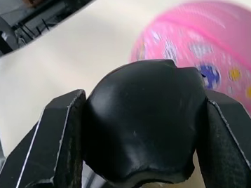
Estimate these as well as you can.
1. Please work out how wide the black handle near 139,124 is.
around 3.8 cm
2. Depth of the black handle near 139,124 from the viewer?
around 7.7 cm
